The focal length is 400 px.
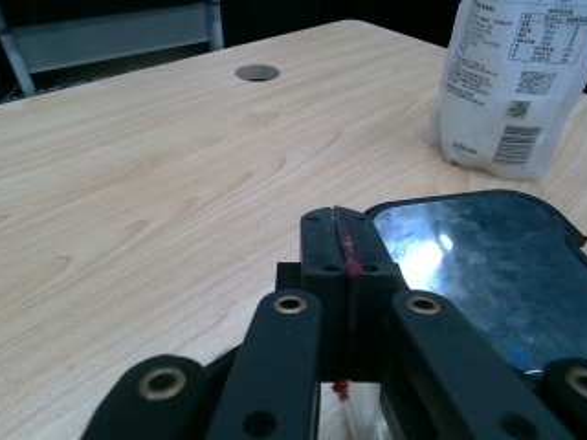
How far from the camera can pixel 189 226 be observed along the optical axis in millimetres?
257

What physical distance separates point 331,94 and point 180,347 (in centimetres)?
30.3

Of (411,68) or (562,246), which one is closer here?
(562,246)

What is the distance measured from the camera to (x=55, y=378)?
7.09 inches

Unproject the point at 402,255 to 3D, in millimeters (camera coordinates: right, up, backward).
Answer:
(29, -10, -107)

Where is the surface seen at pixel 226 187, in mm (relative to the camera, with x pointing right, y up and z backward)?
(-48, 23, -288)

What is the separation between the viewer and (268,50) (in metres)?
0.499

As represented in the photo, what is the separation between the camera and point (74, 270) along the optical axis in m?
0.227

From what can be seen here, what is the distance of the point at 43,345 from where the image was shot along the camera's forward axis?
19.2 cm

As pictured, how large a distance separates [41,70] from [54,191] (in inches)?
54.00

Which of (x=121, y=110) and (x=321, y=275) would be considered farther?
(x=121, y=110)

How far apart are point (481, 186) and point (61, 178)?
12.28 inches

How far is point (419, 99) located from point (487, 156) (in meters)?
0.134

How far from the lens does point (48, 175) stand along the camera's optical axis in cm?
29.2

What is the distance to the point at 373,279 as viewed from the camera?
0.077 metres

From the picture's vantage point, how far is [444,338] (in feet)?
0.202

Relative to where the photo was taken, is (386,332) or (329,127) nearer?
(386,332)
